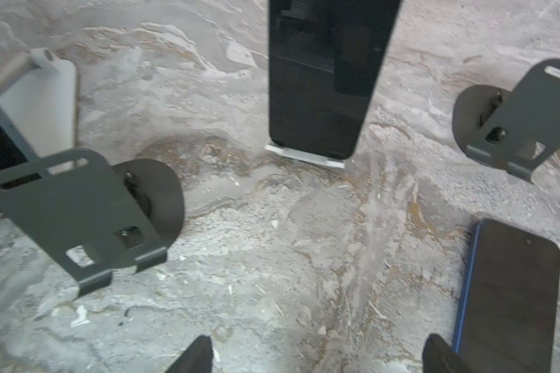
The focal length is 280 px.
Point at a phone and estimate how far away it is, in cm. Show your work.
Location: (509, 295)
Edge pixels: (456, 323), (553, 333)
Size in pixels = sqrt((553 - 456)^2 + (333 - 323)^2) = 98 px
True size ≈ 7.6 cm
Distance from the camera = focal length * true size / size in pixels = 280 * 7.6 / 98 = 21.7 cm
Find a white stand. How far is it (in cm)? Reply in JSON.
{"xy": [31, 80], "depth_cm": 24.5}
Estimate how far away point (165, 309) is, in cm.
21.2
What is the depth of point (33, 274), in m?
0.213
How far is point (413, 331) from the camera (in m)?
0.216
